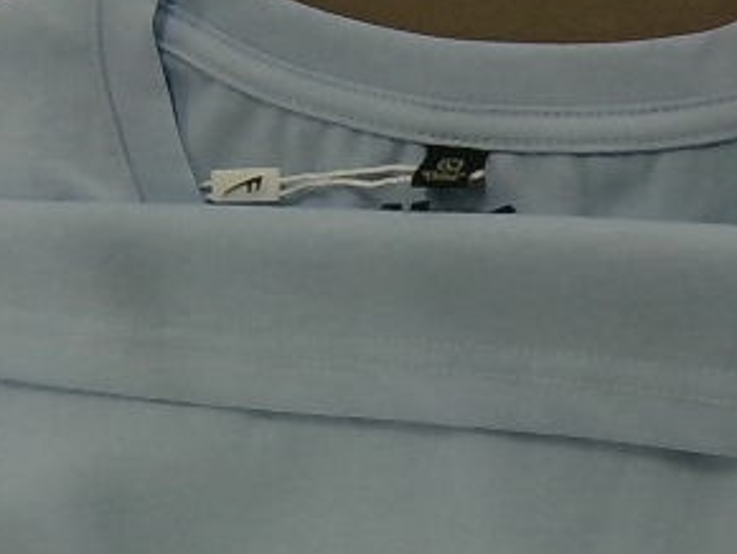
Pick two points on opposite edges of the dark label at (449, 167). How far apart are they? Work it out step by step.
Physical size ≈ 1.6 cm
Opposite edges: (418, 167), (484, 167)
Size in pixels = 484 - 418 = 66 px
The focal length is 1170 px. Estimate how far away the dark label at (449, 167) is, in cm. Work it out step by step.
Depth = focal length · physical size / size in pixels = 1170 · 1.6 / 66 = 28.4 cm
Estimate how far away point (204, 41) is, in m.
0.291
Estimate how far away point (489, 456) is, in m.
0.280
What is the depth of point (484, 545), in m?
0.280
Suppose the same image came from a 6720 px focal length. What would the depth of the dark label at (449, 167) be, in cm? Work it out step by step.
Depth = focal length · physical size / size in pixels = 6720 · 1.6 / 66 = 162.9 cm
